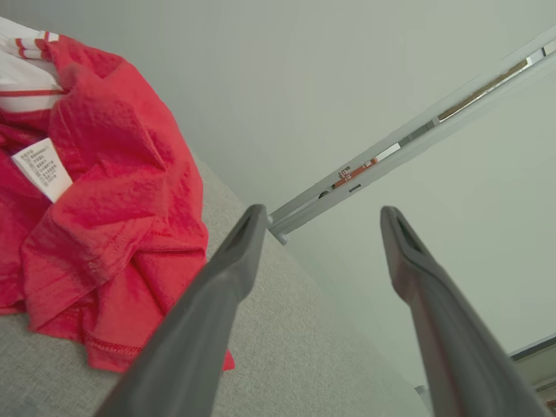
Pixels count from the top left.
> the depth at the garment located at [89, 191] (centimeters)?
18.5 centimetres
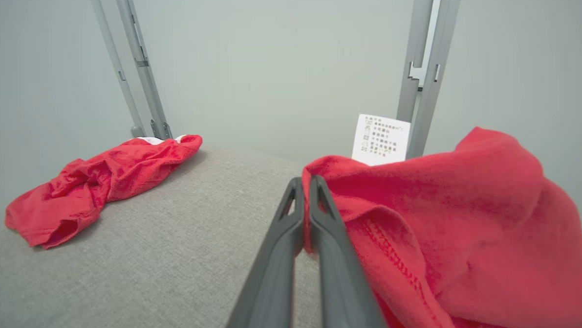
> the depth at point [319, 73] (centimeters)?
63.5 centimetres
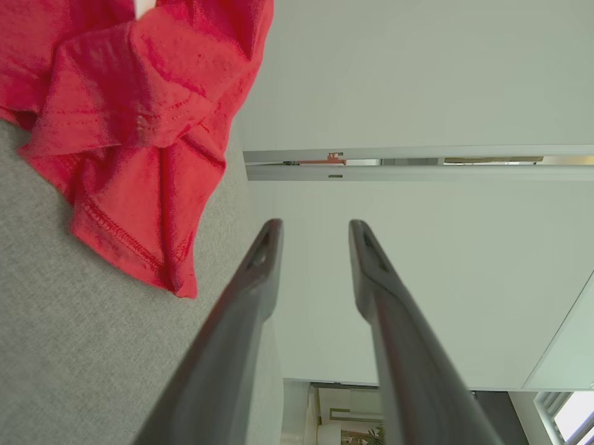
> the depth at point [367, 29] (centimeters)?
57.3 centimetres
